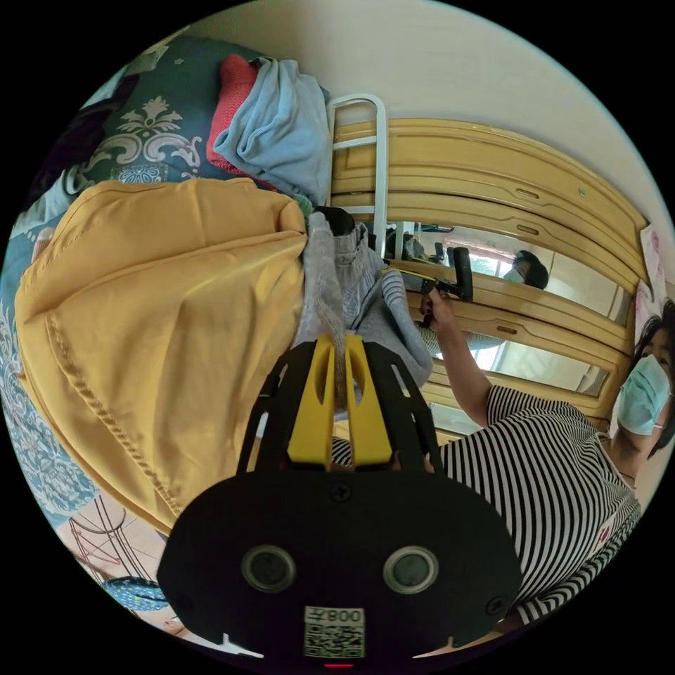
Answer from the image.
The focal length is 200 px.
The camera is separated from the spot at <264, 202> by 9.5 inches.
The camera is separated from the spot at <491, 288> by 31.9 inches.
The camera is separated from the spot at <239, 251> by 7.9 inches.
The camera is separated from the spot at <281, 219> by 11.1 inches.
